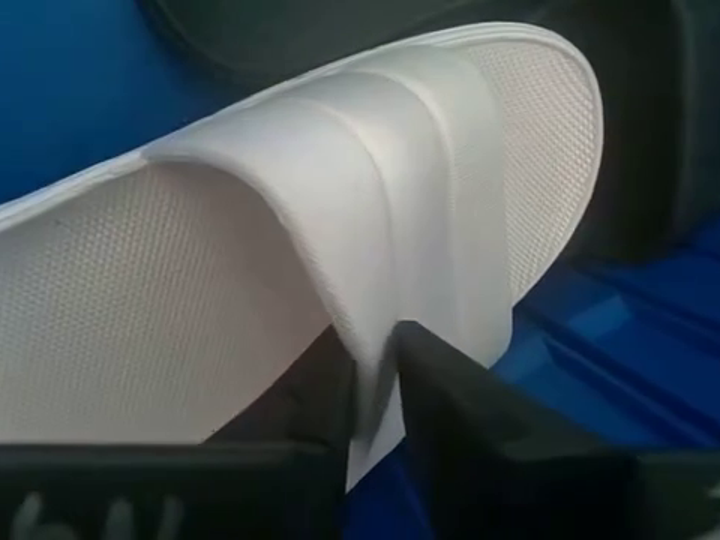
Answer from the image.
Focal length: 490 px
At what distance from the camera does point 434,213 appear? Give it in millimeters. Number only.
117
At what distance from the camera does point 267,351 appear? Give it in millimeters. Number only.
132
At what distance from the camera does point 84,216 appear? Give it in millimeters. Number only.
111
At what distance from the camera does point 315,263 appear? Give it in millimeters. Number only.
92
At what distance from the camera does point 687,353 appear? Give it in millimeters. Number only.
136
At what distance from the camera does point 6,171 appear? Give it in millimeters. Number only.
144
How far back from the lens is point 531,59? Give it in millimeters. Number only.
133
